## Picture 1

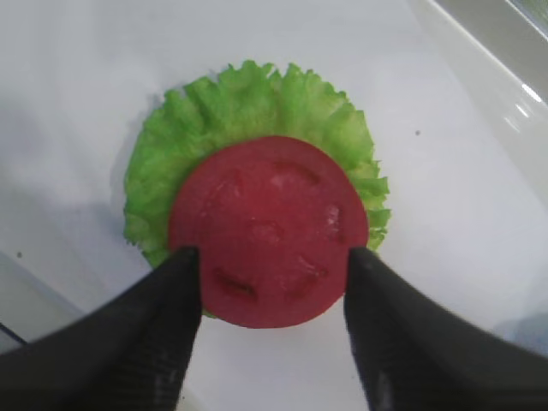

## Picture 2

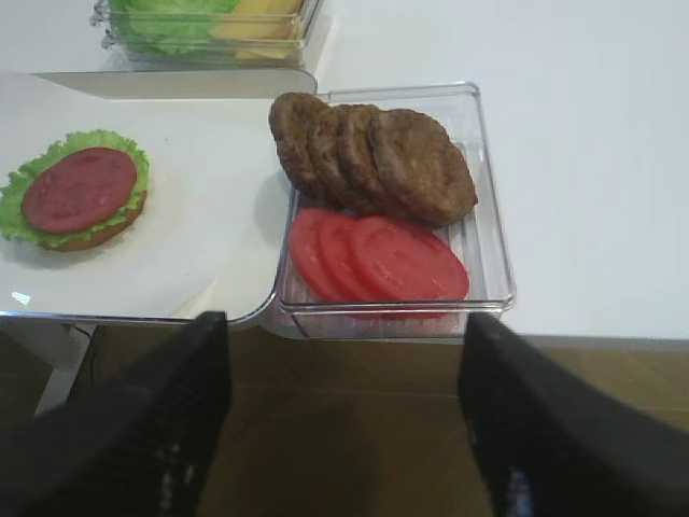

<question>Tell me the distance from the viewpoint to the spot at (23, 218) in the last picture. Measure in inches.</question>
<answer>Approximately 15.2 in</answer>
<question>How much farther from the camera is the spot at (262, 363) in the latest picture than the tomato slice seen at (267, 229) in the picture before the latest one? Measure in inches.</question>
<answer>40.2 in</answer>
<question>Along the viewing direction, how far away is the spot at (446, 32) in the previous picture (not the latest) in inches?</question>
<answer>Approximately 8.2 in</answer>
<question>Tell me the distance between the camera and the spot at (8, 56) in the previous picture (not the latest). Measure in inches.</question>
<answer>Approximately 7.4 in</answer>
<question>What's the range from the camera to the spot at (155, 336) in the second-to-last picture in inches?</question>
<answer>Approximately 3.2 in</answer>
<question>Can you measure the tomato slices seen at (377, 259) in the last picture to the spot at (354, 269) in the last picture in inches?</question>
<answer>Approximately 0.7 in</answer>
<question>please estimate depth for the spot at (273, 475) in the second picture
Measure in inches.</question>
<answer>Approximately 41.3 in</answer>
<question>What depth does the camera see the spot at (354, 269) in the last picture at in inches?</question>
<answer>Approximately 12.0 in</answer>
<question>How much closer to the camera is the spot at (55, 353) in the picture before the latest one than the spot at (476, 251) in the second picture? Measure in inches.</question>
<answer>11.6 in</answer>
